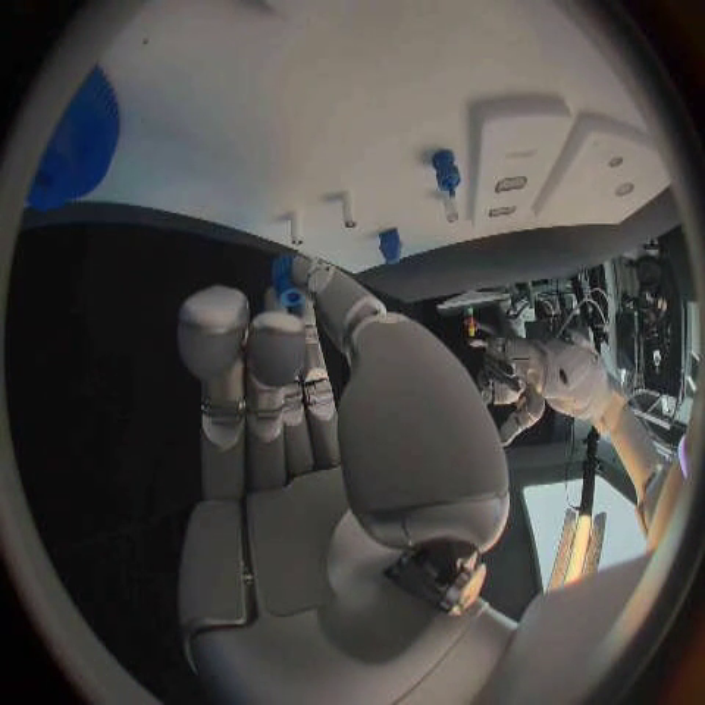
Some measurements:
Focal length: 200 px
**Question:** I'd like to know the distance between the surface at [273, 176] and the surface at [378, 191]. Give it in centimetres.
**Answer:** 6.9

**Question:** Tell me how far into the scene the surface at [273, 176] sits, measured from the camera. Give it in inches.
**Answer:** 3.6

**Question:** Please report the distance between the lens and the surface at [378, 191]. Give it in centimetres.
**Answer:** 11.9

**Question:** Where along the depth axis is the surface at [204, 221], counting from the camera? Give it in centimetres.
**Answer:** 10.6

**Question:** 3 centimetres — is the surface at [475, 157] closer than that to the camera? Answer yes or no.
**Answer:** no

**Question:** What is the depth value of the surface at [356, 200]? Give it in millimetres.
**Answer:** 127

